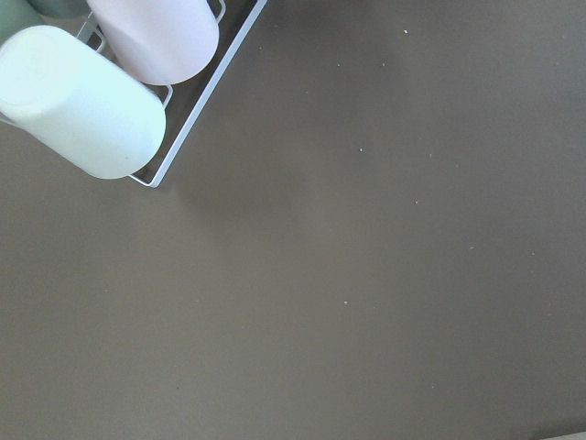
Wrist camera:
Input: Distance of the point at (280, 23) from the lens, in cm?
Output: The depth is 38.5 cm.
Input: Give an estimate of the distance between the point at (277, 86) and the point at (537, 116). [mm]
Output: 226 mm
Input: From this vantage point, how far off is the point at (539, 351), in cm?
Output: Its depth is about 36.0 cm.
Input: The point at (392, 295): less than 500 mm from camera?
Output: Yes.
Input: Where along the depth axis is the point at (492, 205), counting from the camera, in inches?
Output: 14.4 in from the camera.
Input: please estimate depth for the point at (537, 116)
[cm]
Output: It's 36.6 cm away.
